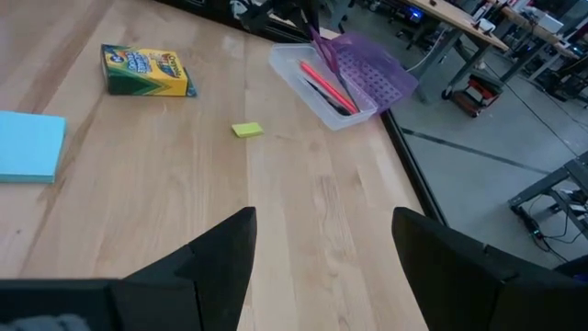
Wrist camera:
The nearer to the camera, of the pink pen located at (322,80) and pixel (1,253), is pixel (1,253).
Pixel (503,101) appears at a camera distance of 4.1 metres.
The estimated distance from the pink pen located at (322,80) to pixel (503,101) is 4.6 metres.
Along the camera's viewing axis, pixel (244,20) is 0.4 metres out.
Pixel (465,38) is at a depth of 3.3 metres.
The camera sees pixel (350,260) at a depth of 0.4 metres.
